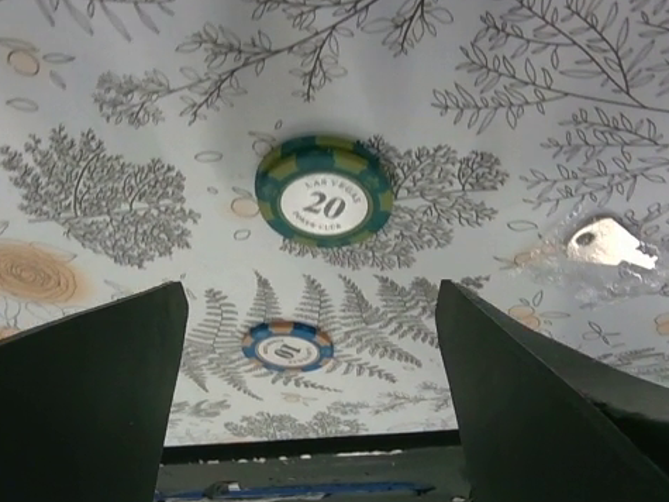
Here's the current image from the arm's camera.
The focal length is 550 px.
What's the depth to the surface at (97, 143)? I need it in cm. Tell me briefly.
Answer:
Depth: 15.5 centimetres.
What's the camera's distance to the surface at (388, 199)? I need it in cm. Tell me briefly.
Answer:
About 16.1 centimetres from the camera.
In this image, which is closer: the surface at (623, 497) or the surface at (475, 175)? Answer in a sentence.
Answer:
The surface at (623, 497) is the nearer one.
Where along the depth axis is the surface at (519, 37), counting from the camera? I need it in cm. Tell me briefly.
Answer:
12.7 centimetres, roughly.
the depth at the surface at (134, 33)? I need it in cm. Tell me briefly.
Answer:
Approximately 12.8 centimetres.
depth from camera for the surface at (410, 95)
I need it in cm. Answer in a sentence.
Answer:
It's roughly 14.0 centimetres from the lens.
